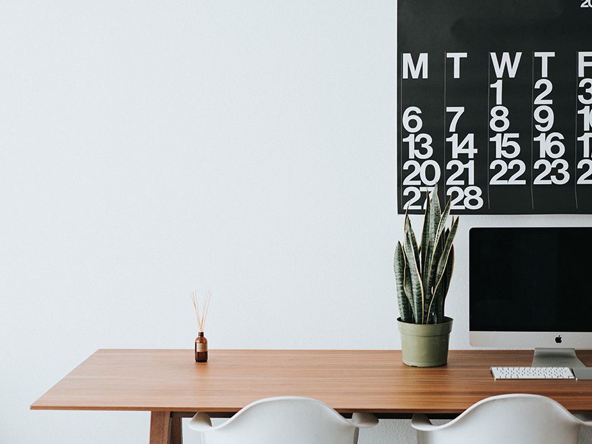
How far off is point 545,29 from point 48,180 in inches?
78.0

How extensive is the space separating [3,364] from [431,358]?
1.70m

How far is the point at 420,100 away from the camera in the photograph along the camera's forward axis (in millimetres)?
2587

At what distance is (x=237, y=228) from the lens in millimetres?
2695

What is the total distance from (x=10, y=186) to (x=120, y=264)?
0.53 metres

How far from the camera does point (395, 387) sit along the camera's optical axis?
2062mm

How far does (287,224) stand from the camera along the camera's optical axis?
2.68 meters

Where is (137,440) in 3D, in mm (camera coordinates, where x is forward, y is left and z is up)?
(2773, 631, -874)

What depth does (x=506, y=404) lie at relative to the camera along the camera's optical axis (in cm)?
177

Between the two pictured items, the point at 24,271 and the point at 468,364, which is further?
the point at 24,271

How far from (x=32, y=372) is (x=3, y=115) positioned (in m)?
1.02

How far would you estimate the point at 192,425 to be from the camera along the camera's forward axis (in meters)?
1.91

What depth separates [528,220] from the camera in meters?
2.59

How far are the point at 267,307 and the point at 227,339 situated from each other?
0.20 m

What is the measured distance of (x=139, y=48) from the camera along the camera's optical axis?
268 cm

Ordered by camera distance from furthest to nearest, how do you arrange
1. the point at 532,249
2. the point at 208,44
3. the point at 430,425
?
the point at 208,44, the point at 532,249, the point at 430,425

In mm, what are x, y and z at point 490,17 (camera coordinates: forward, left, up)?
(2547, -721, 758)

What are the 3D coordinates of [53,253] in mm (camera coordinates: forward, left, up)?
(2747, 956, -125)

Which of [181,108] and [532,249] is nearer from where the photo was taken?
[532,249]

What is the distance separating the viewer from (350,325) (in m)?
2.69

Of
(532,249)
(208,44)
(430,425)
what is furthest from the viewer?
(208,44)

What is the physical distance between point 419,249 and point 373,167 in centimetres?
48

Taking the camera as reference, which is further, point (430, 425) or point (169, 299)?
point (169, 299)
